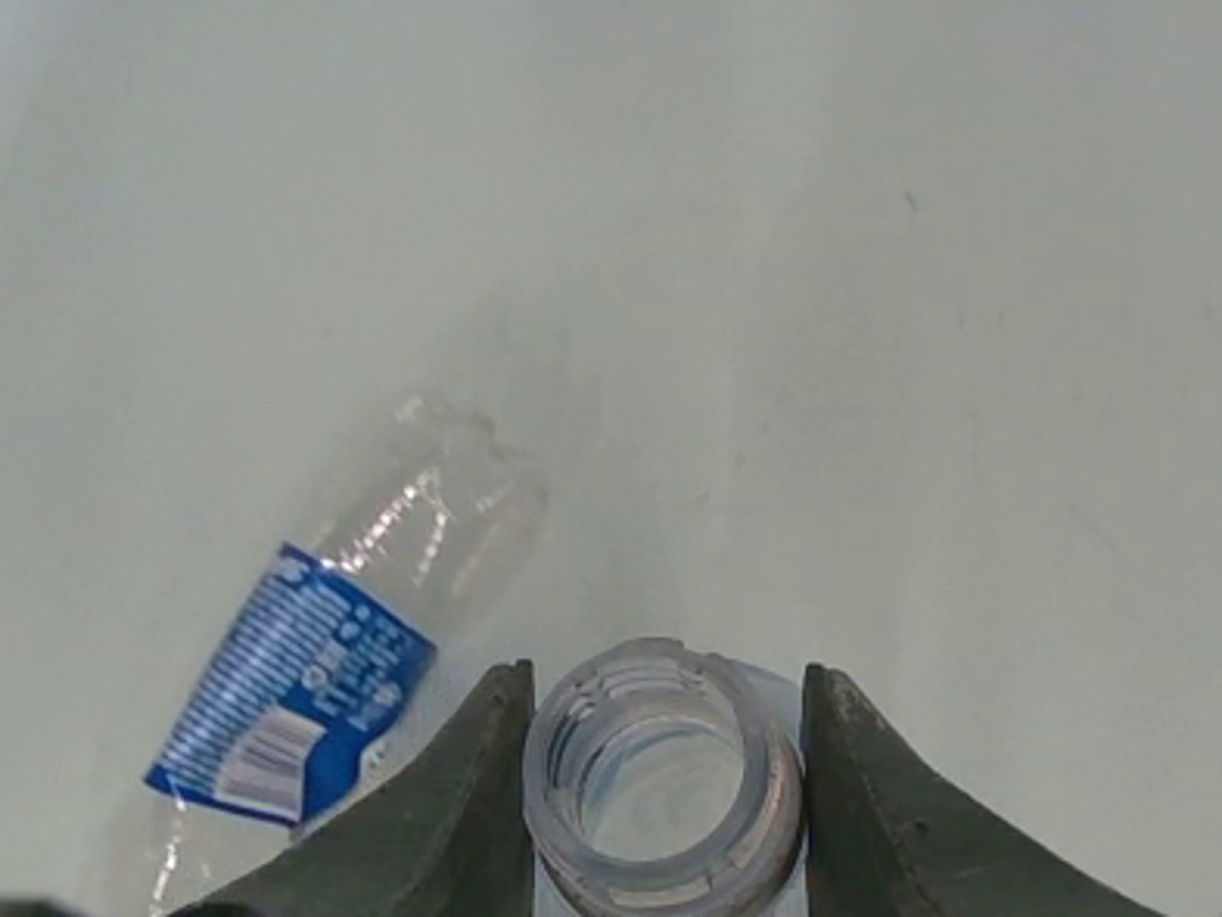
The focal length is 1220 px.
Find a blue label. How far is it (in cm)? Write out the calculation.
Position in the image: (315, 669)
Edge pixels: (228, 809), (362, 596)
Size in the image = sqrt((362 - 228)^2 + (809 - 596)^2) = 252 px
Actual size: about 6.9 cm
Depth = focal length * actual size / size in the image = 1220 * 6.9 / 252 = 33.4 cm
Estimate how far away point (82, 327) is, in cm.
47.5
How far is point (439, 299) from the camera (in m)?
0.461
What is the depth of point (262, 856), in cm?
34.5
